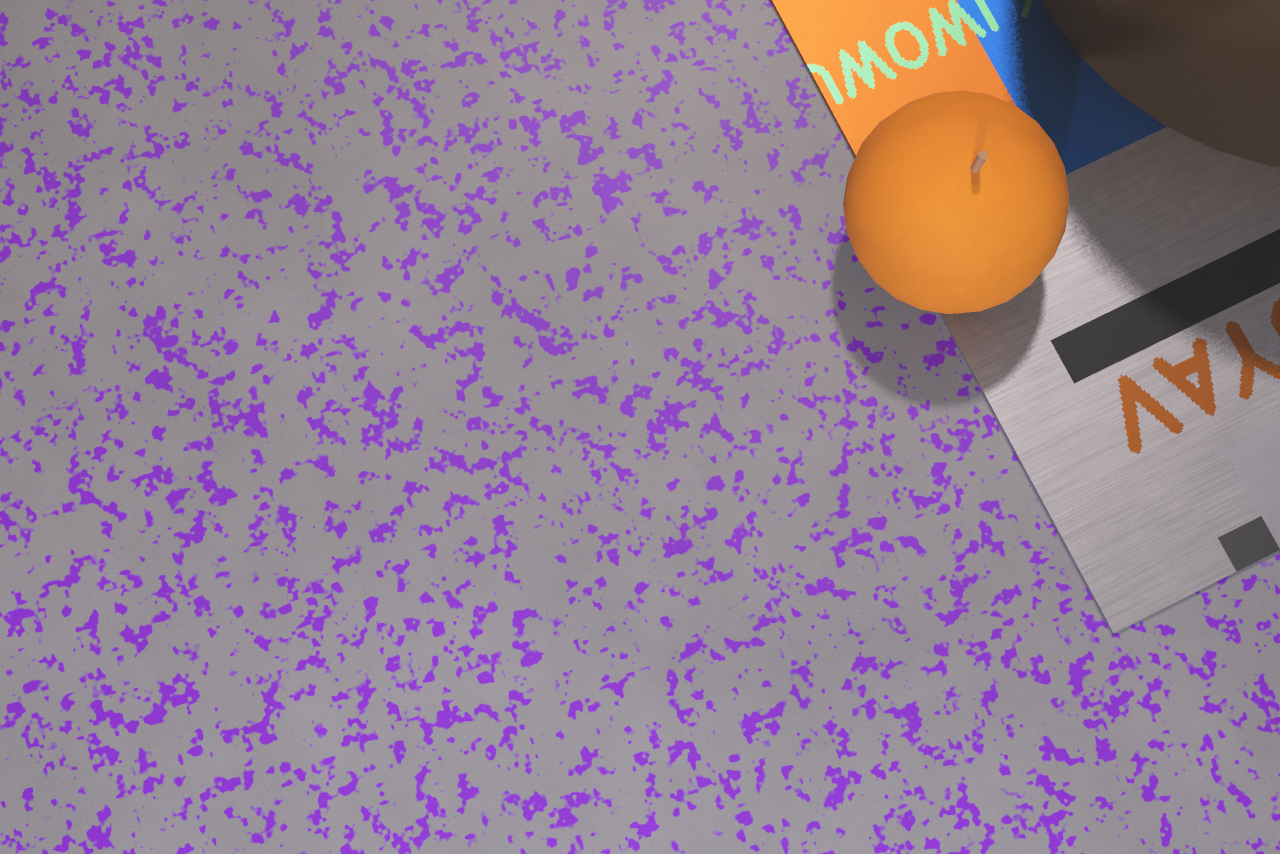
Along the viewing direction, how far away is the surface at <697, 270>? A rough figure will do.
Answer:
19 inches
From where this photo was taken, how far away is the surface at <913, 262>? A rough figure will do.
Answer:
17 inches
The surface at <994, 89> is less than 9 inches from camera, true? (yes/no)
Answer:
no
